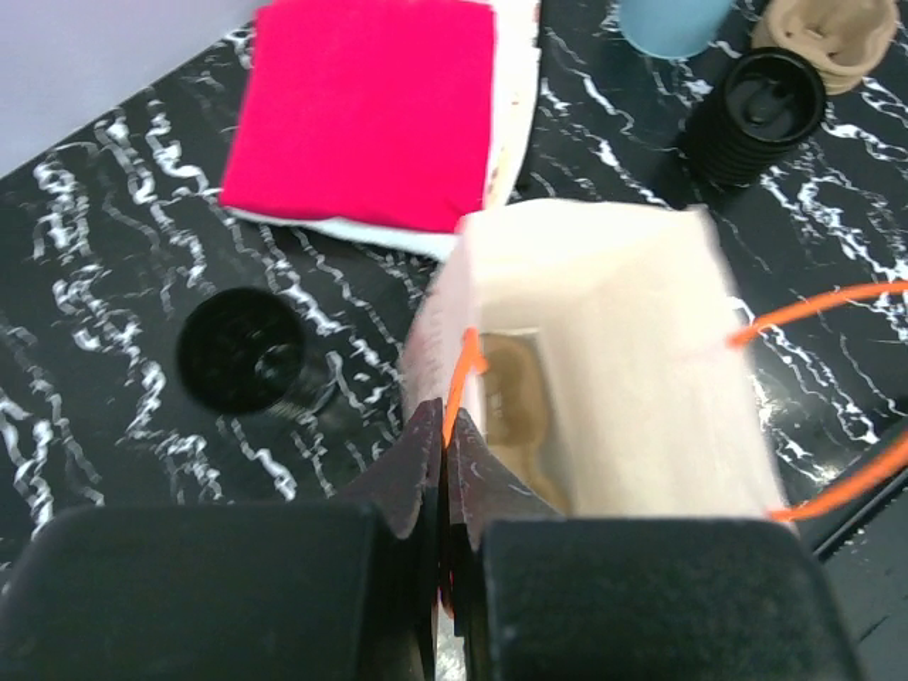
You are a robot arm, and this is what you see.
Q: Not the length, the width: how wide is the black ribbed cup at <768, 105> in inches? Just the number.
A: 3.2
